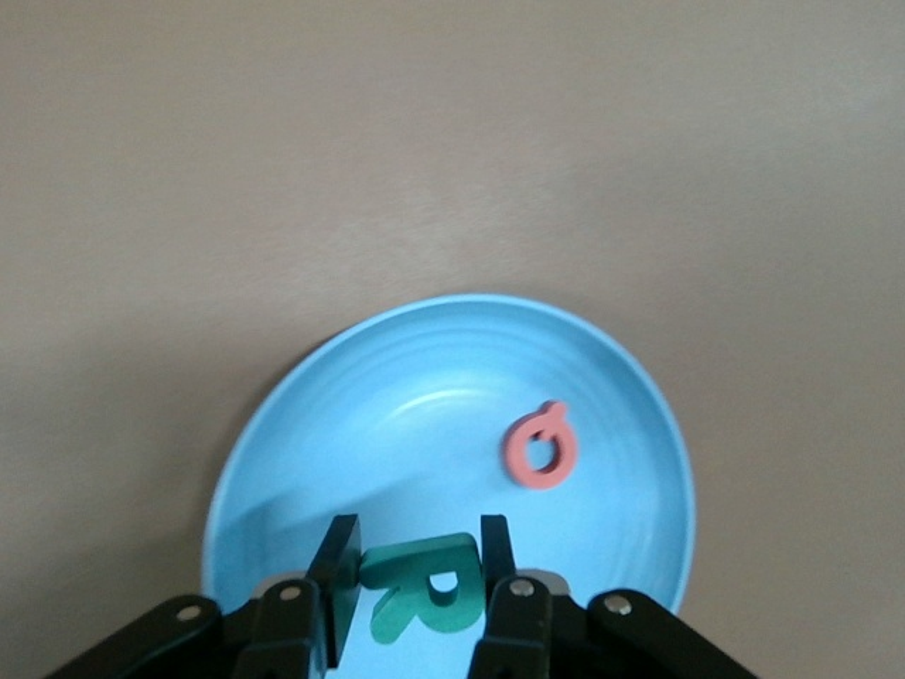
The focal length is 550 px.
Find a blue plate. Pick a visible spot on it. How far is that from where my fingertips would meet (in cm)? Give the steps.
Where the fingertips would meet: pixel (419, 541), depth ≈ 16.4 cm
Blue plate: pixel (385, 427), depth ≈ 22.5 cm
Forward = object depth − fingertip depth = 22.5 − 16.4 = 6.1 cm
Right of the fingertips ≈ -1.8 cm
Down from the fingertips ≈ -2.4 cm
Distance = √(forward² + right² + down²) = √(6.1² + (-1.8)² + (-2.4)²) = 6.8 cm
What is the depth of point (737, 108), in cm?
27.0
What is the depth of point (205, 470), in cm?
21.2
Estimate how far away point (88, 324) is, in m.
0.201
